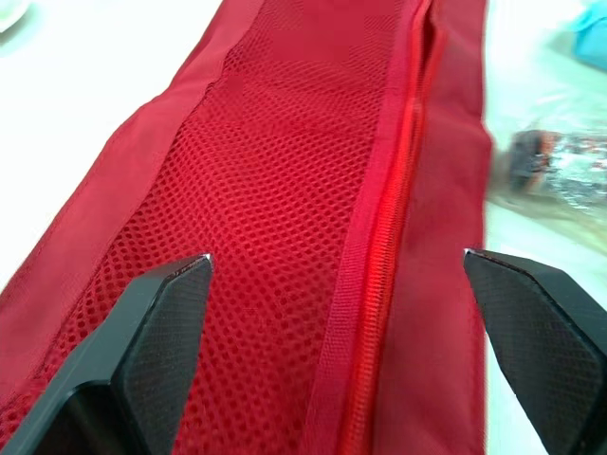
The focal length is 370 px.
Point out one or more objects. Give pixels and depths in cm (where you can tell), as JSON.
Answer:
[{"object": "red mesh panel", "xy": [257, 228]}, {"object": "zipper", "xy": [379, 285], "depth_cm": 13.7}]

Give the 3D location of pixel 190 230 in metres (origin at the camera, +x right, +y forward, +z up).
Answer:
(-0.048, 0.155, -0.001)

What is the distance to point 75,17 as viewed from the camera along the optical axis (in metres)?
0.285

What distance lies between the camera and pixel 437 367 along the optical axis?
12.7 cm

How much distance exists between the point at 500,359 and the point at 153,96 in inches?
8.76

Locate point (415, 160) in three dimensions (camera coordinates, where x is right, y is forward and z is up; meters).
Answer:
(0.052, 0.173, 0.032)

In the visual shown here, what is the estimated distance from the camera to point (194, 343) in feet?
0.293

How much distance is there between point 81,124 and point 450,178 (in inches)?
8.03

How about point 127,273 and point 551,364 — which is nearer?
point 551,364

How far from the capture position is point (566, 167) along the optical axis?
16.6 centimetres

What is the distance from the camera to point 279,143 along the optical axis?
18.4cm

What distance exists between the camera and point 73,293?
0.141 metres

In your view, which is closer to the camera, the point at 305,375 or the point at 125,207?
the point at 305,375

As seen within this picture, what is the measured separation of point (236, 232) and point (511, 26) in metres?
0.232

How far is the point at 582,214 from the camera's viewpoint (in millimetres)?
162

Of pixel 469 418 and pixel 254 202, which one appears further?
pixel 254 202

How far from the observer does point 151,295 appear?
0.234 feet

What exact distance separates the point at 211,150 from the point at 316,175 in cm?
5.4
